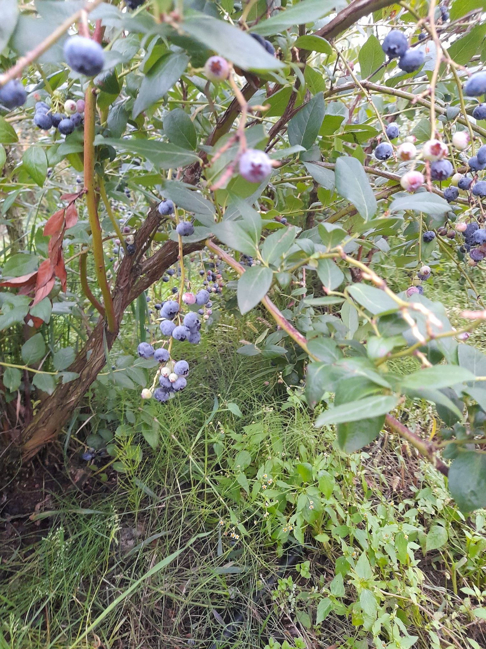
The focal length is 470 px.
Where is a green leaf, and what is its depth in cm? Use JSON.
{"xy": [151, 150], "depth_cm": 21.5}
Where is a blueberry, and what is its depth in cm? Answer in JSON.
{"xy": [83, 55], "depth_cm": 17.1}
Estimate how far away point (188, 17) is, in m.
0.155
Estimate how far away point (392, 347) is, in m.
0.180
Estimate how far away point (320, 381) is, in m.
0.196
